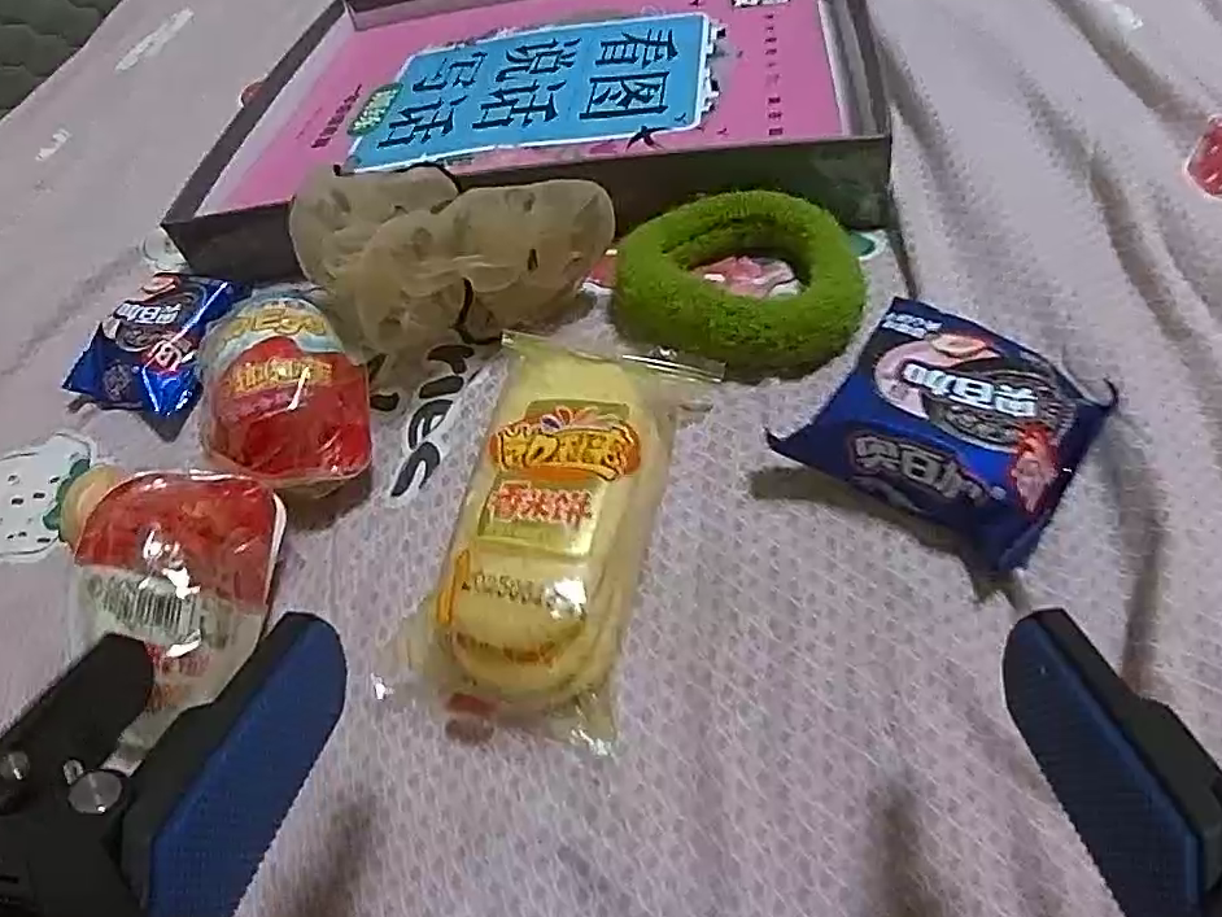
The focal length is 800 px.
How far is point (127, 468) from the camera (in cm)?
23.9
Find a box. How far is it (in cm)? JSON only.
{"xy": [667, 70], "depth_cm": 35.1}
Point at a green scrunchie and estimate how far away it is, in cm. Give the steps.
Pixel: (667, 305)
Edge pixels: (614, 283), (864, 283)
Apparent span = 864 - 614 = 250 px
Physical span ≈ 7.3 cm
Distance = focal length × physical span / apparent span = 800 × 7.3 / 250 = 23.4 cm
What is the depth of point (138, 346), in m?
0.25
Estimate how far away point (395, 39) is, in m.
0.43
